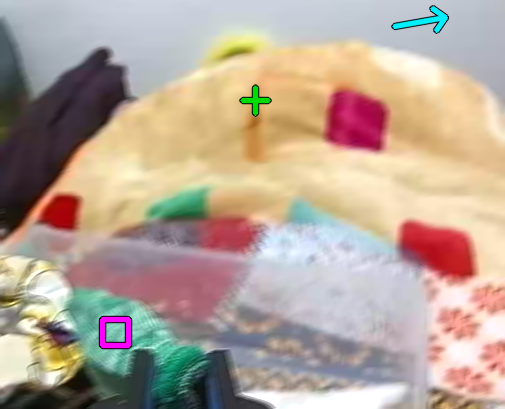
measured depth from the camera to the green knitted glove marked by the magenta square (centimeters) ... 14
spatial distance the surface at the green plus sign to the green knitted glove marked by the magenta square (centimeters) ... 55
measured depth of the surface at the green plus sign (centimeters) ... 65
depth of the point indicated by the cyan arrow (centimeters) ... 124
